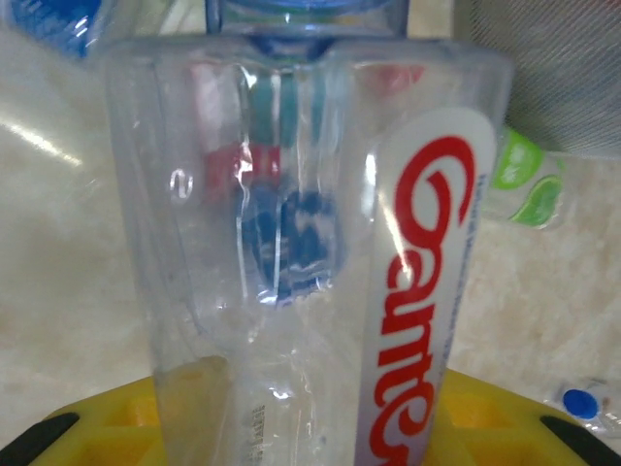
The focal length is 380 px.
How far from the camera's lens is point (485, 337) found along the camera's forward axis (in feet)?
1.217

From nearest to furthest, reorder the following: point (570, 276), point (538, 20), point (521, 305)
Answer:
point (538, 20), point (521, 305), point (570, 276)

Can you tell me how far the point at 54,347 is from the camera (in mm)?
205

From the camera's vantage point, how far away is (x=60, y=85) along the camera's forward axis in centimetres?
18.4

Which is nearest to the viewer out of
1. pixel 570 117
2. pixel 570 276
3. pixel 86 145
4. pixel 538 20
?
pixel 86 145

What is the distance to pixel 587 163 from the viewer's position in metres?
0.389

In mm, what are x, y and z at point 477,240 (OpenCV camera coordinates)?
(154, 4, 337)

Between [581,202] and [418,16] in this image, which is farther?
[581,202]

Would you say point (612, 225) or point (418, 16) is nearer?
point (418, 16)

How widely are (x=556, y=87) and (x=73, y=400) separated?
348mm

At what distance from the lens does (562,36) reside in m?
0.219

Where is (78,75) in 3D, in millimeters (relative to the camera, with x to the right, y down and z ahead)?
(-111, -79, 186)

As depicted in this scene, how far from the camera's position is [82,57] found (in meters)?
0.151

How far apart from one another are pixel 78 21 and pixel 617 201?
0.529m

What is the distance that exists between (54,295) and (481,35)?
12.35 inches

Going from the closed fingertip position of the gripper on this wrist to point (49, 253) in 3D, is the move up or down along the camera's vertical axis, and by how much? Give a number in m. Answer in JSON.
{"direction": "up", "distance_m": 0.025}

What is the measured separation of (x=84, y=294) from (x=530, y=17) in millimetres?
306

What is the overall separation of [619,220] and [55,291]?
55.7 cm

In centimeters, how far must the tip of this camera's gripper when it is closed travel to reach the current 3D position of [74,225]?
16.5

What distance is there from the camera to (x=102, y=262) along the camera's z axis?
208 millimetres

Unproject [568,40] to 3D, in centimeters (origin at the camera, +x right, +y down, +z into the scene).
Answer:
(15.2, -11.3, 21.7)

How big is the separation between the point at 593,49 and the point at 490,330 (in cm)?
25.7

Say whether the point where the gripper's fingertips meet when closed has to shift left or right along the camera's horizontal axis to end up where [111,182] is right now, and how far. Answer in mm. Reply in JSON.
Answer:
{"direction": "left", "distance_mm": 103}

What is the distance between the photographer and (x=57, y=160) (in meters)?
0.189

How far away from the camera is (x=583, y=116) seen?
0.801 ft

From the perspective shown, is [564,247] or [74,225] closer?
[74,225]

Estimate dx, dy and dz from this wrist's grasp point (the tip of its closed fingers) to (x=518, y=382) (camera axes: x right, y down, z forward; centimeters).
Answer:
(23.4, 12.5, 32.0)
